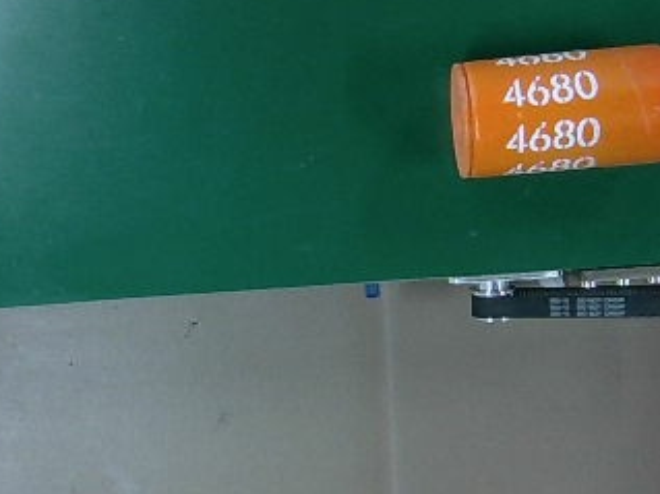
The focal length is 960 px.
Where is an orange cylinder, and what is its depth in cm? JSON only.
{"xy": [578, 110], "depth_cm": 36.9}
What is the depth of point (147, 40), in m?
0.396
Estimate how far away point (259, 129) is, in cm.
40.1
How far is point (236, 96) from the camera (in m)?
0.399
